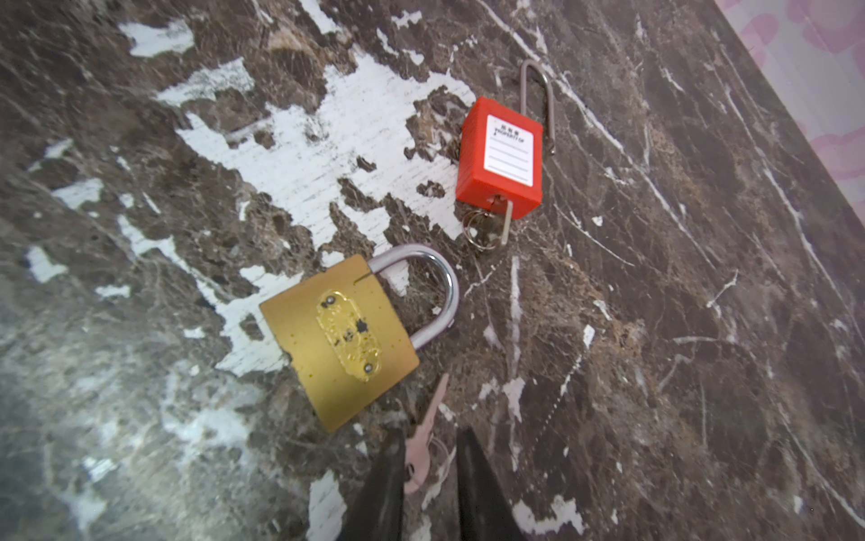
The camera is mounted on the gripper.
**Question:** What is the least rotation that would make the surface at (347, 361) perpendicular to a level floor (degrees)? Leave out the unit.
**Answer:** 85

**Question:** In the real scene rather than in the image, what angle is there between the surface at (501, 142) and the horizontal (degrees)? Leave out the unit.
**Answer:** 1

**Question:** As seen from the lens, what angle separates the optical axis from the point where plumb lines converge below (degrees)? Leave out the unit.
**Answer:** 25

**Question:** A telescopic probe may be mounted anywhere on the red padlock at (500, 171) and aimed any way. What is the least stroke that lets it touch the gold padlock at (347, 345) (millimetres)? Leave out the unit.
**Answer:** 33

